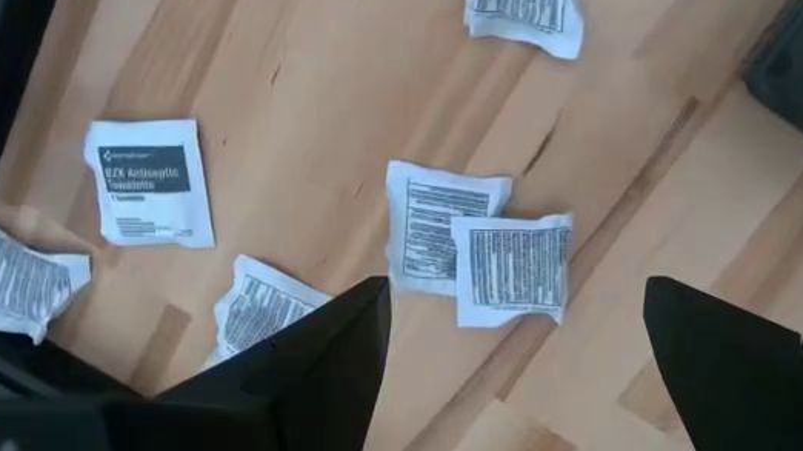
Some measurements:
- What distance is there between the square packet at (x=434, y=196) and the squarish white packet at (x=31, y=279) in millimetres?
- My estimate is 193 millimetres.
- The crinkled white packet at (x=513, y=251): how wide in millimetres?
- I'd estimate 46 millimetres.
